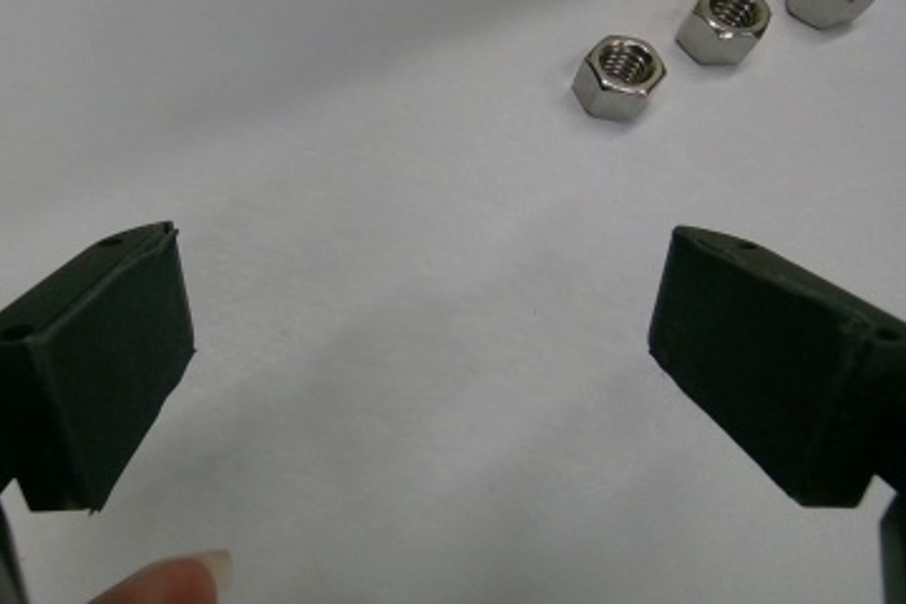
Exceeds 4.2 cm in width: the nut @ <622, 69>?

No.

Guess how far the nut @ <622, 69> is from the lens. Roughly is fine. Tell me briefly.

The nut @ <622, 69> sits 16 cm from the camera.

